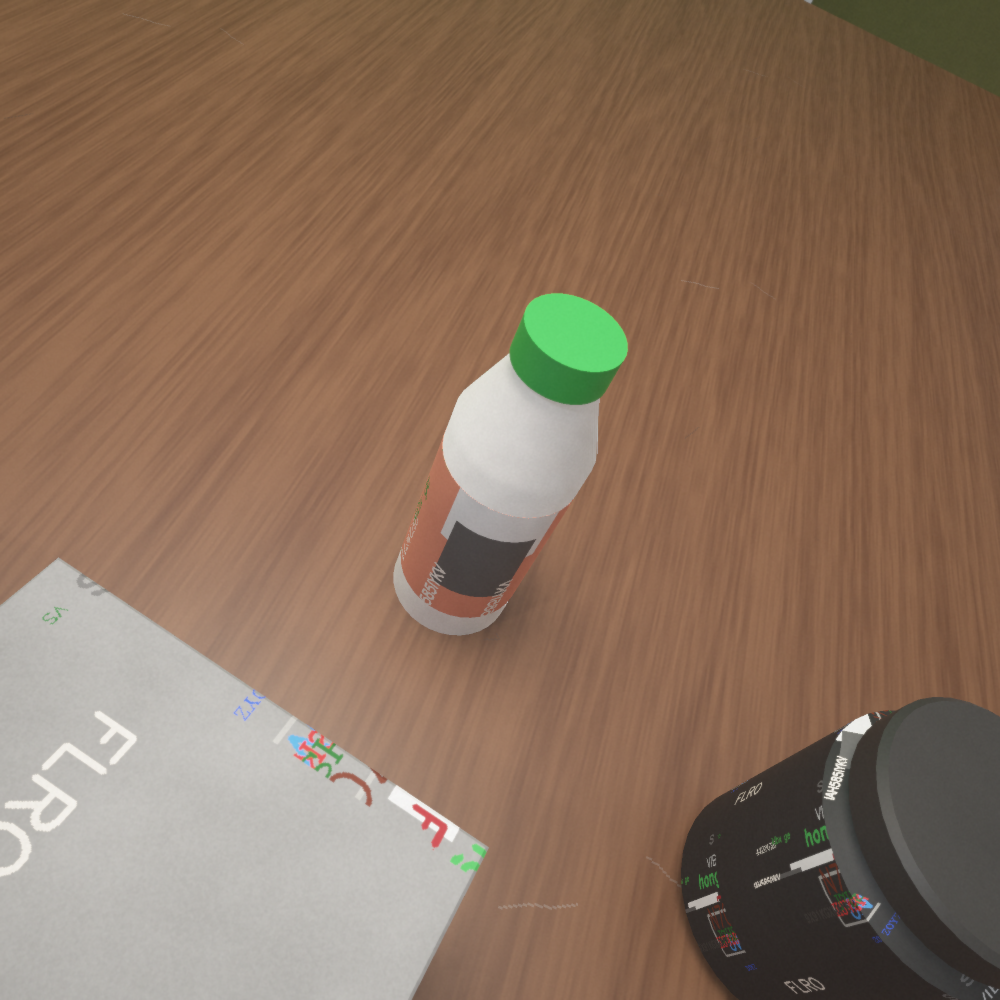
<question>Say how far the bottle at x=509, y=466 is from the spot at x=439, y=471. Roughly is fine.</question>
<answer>roughly 33 mm</answer>
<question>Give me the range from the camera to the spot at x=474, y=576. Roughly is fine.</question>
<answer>roughly 269 mm</answer>
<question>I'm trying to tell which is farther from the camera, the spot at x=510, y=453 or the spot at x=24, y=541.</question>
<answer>the spot at x=24, y=541</answer>
